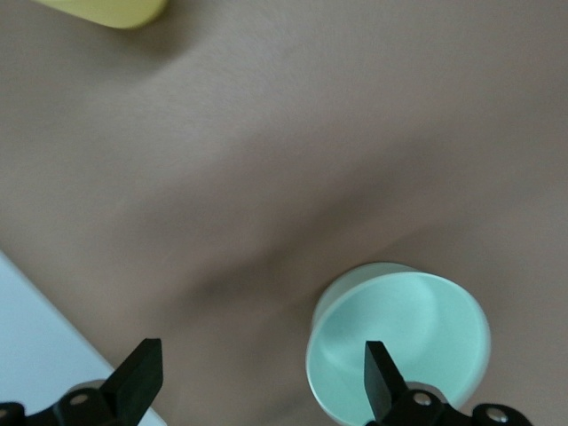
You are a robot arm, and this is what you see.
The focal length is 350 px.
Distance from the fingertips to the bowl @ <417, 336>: 16.1 centimetres.
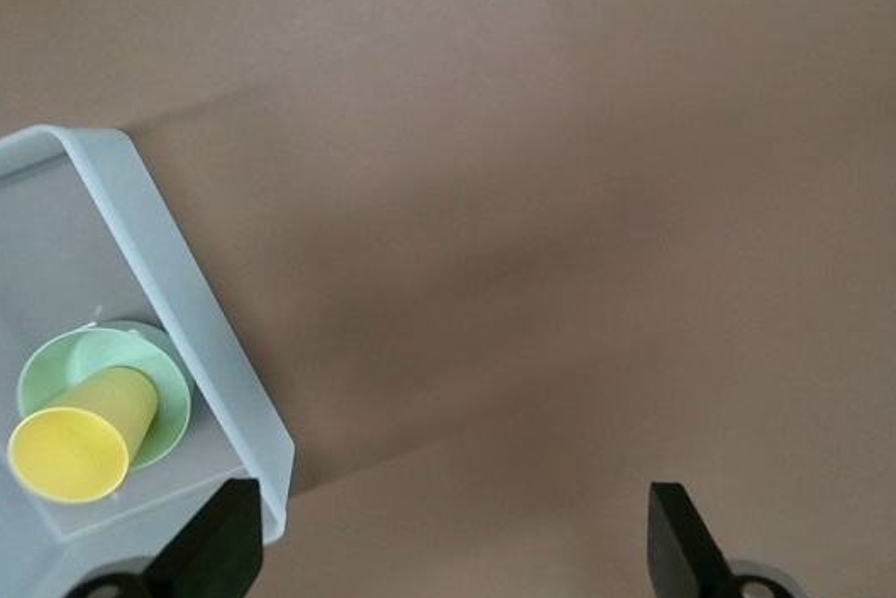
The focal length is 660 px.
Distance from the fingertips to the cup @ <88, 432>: 40.4 centimetres.
